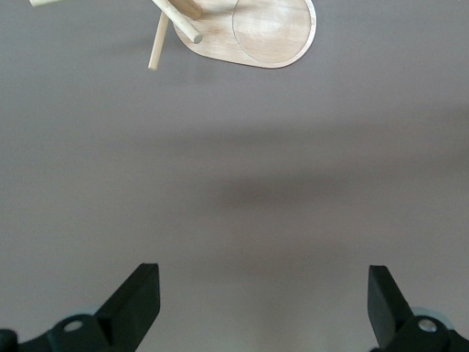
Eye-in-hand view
What distance lies between the rack located at (268, 23) and the tips of the gripper? No need to be exact.

roughly 44 centimeters

